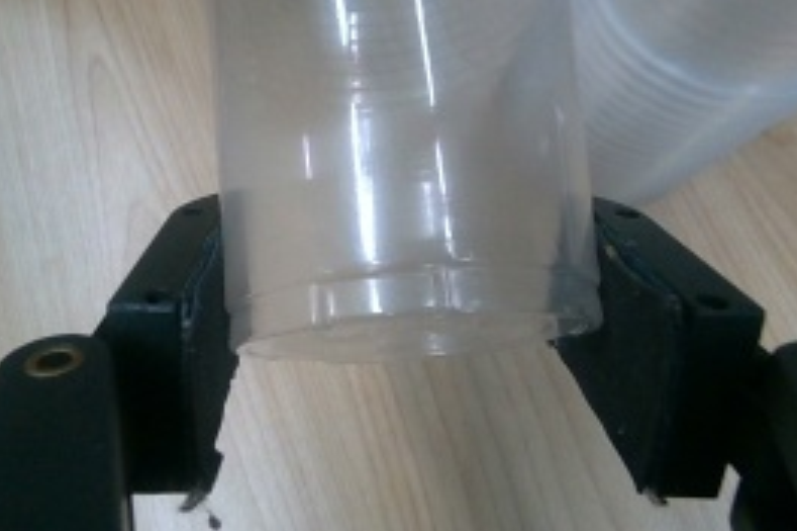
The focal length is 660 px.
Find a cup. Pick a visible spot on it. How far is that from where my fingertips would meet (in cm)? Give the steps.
Where the fingertips would meet: pixel (387, 253), depth ≈ 11.2 cm
Cup: pixel (404, 192), depth ≈ 7.3 cm
Ahead = object depth − fingertip depth = 7.3 − 11.2 = -3.9 cm
Right of the fingertips ≈ -0.1 cm
Down from the fingertips ≈ -0.9 cm
Total distance = √(ahead² + right² + down²) = √((-3.9)² + (-0.1)² + (-0.9)²) = 4.0 cm
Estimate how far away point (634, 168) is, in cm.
18.2
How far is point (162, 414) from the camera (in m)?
0.073
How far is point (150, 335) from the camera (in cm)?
7.0
